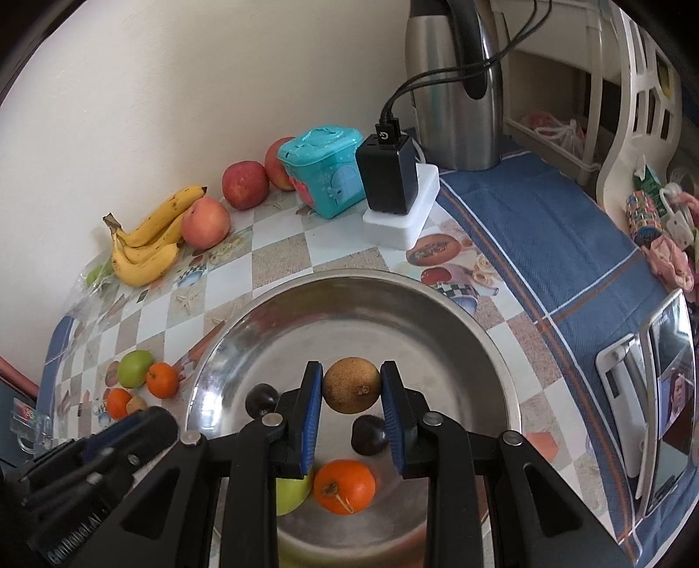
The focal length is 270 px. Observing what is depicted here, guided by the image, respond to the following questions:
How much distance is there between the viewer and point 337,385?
4.39 inches

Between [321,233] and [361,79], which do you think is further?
[361,79]

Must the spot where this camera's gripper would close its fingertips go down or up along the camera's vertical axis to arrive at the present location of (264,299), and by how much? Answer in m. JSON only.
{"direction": "up", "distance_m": 0.037}

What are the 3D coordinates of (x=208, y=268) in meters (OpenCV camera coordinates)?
(-0.179, -0.042, 0.309)

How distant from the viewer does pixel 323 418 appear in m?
0.18

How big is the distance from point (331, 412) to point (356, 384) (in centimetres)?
8.4

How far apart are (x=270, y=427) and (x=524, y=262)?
23.6 centimetres

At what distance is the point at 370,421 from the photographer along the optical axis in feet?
0.50

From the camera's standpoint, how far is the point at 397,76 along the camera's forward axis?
327 millimetres

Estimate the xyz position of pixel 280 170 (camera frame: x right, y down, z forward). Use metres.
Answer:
(-0.092, -0.177, 0.327)

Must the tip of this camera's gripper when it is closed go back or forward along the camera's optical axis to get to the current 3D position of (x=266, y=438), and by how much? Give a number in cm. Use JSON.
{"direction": "back", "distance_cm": 5.7}

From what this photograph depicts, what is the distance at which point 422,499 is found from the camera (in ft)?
0.43

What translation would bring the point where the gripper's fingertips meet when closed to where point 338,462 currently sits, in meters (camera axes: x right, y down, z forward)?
(-0.007, 0.060, 0.009)

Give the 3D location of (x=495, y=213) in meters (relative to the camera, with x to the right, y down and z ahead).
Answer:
(0.157, -0.093, 0.244)

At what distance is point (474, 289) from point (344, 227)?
152 millimetres

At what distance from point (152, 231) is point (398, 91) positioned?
40.7 cm

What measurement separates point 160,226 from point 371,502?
0.45 m

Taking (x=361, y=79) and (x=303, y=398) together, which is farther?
(x=361, y=79)

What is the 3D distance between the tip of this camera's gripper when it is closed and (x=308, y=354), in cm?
8.7

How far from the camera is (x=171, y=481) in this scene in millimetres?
51

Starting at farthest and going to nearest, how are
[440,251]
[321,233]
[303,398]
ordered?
1. [321,233]
2. [440,251]
3. [303,398]

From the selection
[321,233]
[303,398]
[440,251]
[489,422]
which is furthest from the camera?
[321,233]

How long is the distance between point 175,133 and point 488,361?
1.672 ft

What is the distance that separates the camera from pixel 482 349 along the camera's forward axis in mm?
146

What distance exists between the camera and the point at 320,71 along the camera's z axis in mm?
301

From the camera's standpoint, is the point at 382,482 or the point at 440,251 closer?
the point at 382,482

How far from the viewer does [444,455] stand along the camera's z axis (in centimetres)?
6.2
